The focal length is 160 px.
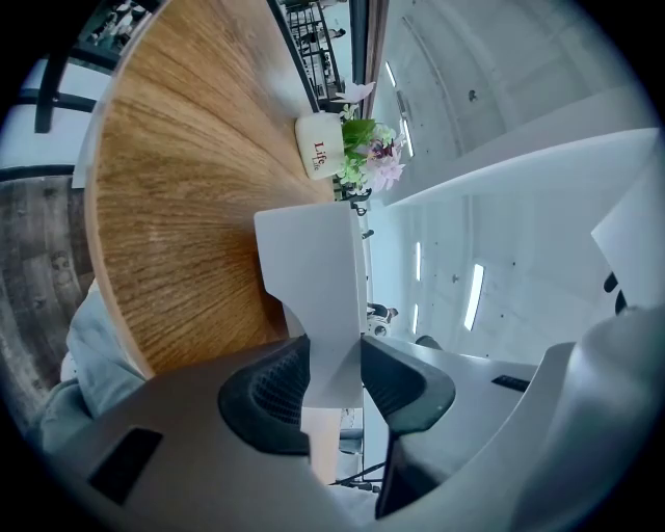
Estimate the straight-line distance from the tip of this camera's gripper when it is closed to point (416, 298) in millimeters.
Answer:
6045

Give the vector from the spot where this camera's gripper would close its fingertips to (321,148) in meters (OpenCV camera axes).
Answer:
(-0.028, -0.242, 0.114)

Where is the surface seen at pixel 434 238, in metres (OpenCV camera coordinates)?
(3.022, -0.729, 4.206)

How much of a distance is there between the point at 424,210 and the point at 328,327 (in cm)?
555.8

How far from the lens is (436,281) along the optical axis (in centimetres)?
424.7

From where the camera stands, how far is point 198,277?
0.062 meters

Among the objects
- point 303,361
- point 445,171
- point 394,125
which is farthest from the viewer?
point 394,125

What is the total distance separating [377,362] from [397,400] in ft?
0.075

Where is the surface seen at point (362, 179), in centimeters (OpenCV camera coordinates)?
(4.3, -12.8, 22.1)

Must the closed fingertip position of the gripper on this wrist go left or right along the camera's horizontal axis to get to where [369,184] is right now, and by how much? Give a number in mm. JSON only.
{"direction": "right", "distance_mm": 49}

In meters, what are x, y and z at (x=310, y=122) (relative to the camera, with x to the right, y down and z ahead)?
(-0.038, -0.224, 0.198)

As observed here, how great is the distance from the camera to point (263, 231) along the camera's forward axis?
9.0 centimetres

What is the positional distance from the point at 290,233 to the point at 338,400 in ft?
0.426

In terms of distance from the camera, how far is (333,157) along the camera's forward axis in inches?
9.43

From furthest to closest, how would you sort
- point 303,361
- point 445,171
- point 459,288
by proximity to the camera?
point 459,288
point 445,171
point 303,361

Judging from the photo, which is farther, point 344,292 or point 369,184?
point 369,184

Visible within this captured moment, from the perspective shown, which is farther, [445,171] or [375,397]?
[445,171]

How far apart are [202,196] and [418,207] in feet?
18.845

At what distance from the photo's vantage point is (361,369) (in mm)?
94

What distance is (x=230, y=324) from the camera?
0.257ft

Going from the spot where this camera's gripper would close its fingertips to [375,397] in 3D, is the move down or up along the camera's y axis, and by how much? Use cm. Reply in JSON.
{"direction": "down", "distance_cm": 2.9}

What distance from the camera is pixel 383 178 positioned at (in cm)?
24.8

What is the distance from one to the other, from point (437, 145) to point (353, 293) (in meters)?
4.998

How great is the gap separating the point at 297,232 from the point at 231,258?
0.044 metres

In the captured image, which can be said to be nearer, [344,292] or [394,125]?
[344,292]

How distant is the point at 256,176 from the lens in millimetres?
113

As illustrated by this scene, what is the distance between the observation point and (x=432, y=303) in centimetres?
447.2
